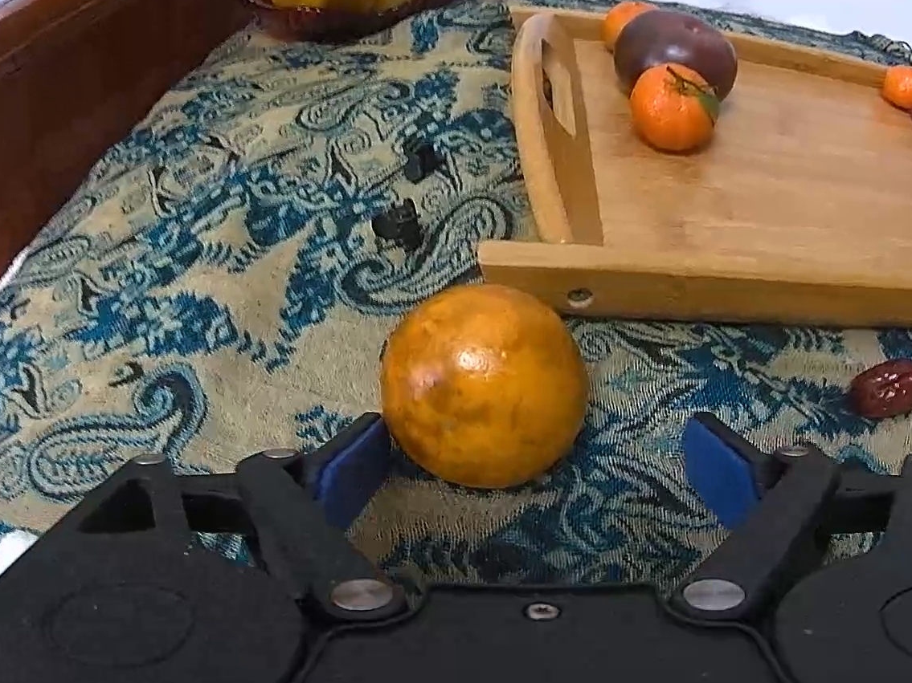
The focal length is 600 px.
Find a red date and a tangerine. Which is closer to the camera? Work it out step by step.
Red date: pixel (885, 392), depth ≈ 17.3 cm
Tangerine: pixel (484, 380), depth ≈ 13.3 cm
Depths: 13.3 < 17.3
Closer: tangerine
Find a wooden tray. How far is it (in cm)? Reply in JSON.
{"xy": [818, 210], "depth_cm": 24.9}
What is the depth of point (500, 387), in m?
0.133
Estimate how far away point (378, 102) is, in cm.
29.6
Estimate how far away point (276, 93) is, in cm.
32.6
